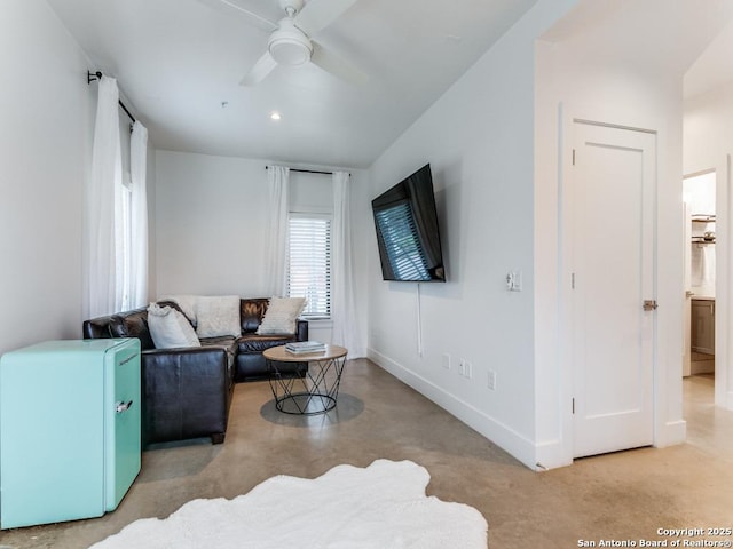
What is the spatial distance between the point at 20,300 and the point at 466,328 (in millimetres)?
2902

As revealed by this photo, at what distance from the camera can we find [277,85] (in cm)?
319

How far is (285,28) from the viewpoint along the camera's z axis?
2072mm

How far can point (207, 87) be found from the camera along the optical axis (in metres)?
3.22

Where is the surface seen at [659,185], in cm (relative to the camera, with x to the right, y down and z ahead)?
(203, -62, 262)

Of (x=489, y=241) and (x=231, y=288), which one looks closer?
(x=489, y=241)

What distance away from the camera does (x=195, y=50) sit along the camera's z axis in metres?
2.70

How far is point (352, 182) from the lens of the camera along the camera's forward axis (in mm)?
5684

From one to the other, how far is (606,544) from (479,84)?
114 inches

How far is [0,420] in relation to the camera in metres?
1.72

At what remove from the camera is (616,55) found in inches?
97.6

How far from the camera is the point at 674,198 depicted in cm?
266

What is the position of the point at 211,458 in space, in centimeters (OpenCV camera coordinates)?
(-100, 119, 244)

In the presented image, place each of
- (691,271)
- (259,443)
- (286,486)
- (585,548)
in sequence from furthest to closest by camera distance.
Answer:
1. (691,271)
2. (259,443)
3. (286,486)
4. (585,548)

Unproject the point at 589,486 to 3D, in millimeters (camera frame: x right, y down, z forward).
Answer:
(1232, 1175, 2086)

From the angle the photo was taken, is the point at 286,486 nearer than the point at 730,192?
Yes

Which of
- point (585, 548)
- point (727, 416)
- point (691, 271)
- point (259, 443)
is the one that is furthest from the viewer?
point (691, 271)

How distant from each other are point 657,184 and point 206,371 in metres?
3.38

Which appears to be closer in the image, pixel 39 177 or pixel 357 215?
pixel 39 177

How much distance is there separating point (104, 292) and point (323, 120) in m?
2.55

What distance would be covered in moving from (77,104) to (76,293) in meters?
1.34

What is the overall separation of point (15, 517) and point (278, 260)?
12.2ft

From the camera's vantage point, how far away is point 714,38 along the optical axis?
2.52m
